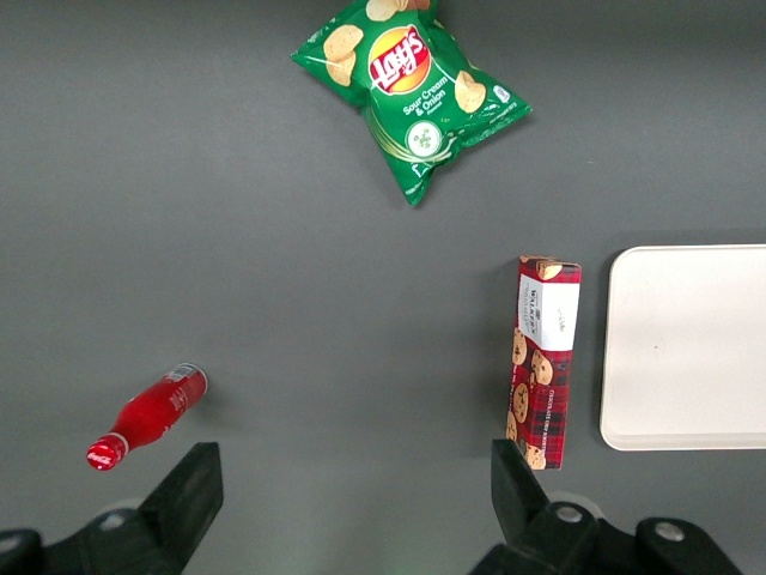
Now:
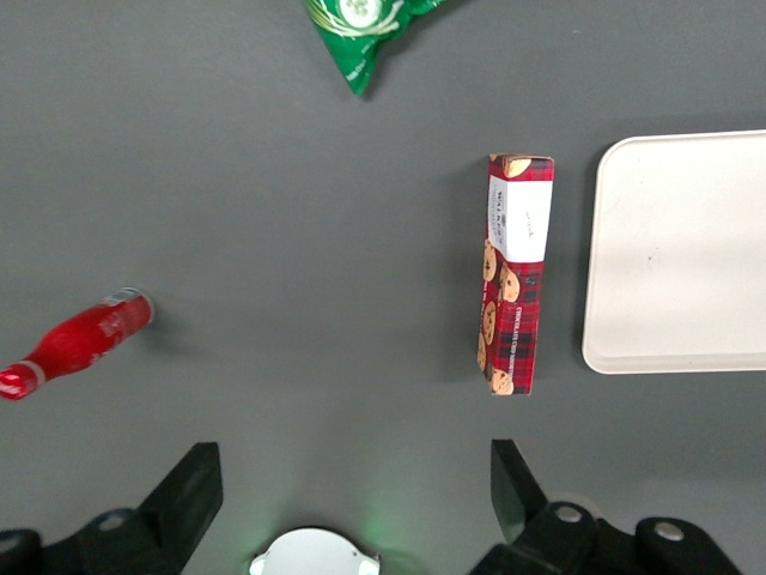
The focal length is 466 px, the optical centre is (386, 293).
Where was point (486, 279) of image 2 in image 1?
[516, 363]
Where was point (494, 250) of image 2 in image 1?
[525, 338]
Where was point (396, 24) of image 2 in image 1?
[450, 154]
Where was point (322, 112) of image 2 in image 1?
[378, 216]
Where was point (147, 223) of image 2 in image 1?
[212, 305]
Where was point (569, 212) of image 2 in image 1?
[586, 306]
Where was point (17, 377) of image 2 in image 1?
[107, 448]
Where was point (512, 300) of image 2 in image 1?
[546, 383]
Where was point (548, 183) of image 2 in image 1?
[576, 285]
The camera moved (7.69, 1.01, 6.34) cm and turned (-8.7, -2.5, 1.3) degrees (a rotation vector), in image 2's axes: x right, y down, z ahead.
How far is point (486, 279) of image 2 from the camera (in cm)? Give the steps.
Same point in image 1: (516, 363)
Lens distortion: small
Corrected for the turn = (516, 363) rotated by (8.7, 2.5, -1.3) degrees = (537, 289)
Parallax in x = 537 - 486 = 51 px
Pixels from centre = 537 - 386 = 151 px
Depth = (focal length * move right - pixels from centre * move ahead) / parallax = (466 * 7.69 - 151 * 6.34) / 51 = (3583.54 - 957.34) / 51 = 2626.2 / 51 = 51.5 cm
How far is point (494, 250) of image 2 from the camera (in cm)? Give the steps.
Same point in image 1: (525, 338)
Lens distortion: small
Corrected for the turn = (525, 338) rotated by (8.7, 2.5, -1.3) degrees = (547, 264)
Parallax in x = 547 - 494 = 53 px
Pixels from centre = 547 - 386 = 161 px
Depth = (focal length * move right - pixels from centre * move ahead) / parallax = (466 * 7.69 - 161 * 6.34) / 53 = (3583.54 - 1020.74) / 53 = 2562.8 / 53 = 48.4 cm
